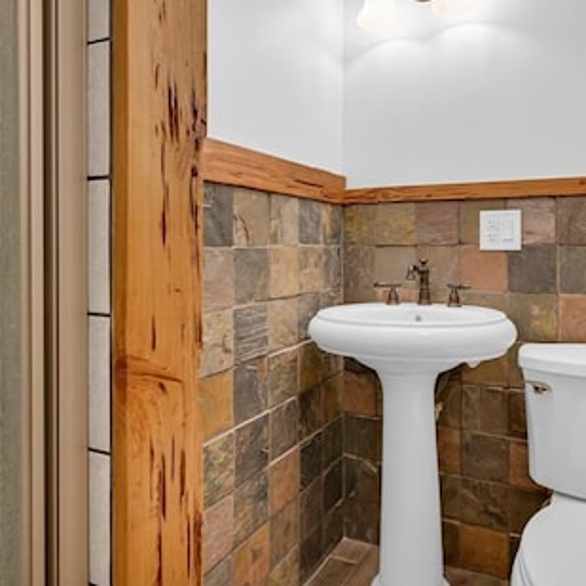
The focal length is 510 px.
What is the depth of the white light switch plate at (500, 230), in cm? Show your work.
Edge pixels: (478, 230), (522, 230)
Physical size ≈ 14.0 cm
Apparent size = 522 − 478 = 44 px
Depth = focal length × physical size / apparent size = 510 × 14.0 / 44 = 162.3 cm
